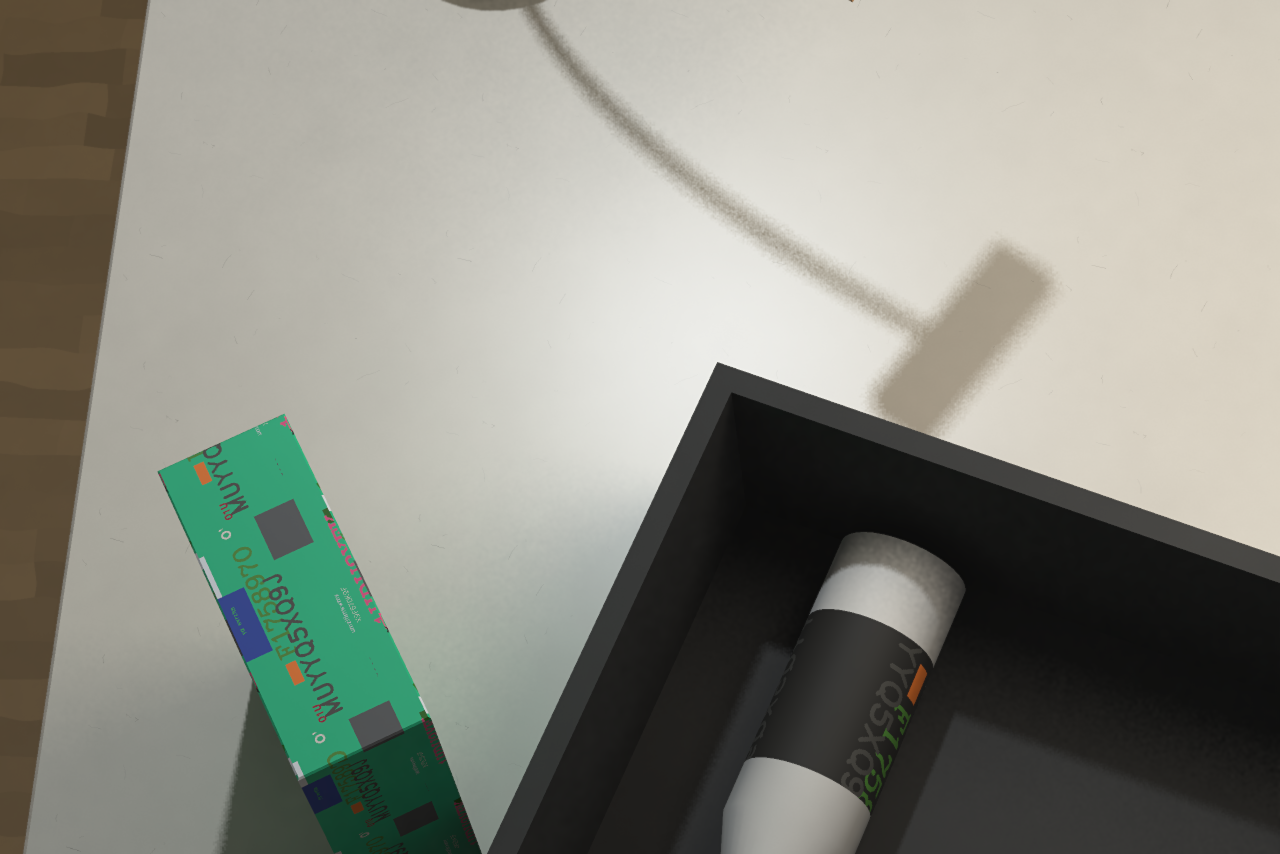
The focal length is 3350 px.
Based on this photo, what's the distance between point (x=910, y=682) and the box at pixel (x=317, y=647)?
0.29 m.

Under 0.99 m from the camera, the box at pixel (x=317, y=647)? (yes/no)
No.

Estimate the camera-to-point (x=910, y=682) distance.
1.47 m.

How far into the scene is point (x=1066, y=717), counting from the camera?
1.50 m.

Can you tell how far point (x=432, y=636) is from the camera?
1.55 m.

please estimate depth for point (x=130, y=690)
1.55 m.

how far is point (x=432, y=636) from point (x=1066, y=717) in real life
0.29 m.

